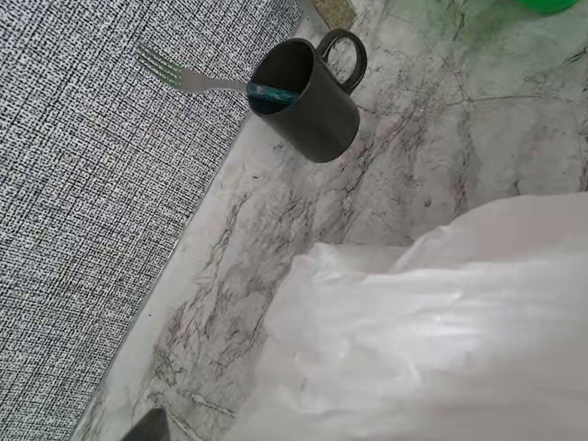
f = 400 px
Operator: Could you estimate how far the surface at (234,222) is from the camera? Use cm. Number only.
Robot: 47.2
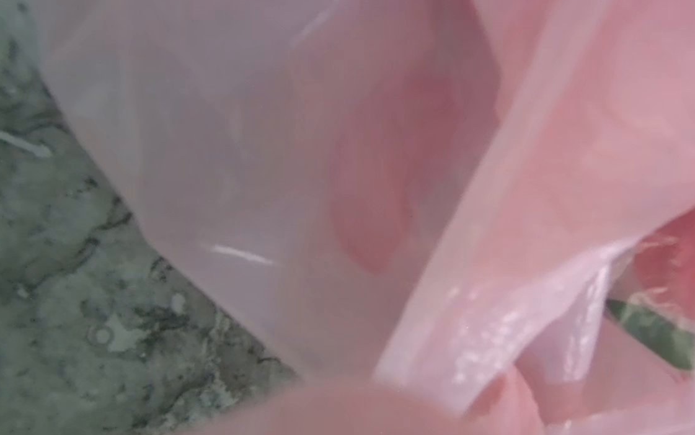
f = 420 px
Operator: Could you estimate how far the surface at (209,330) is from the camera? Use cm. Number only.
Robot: 12.0
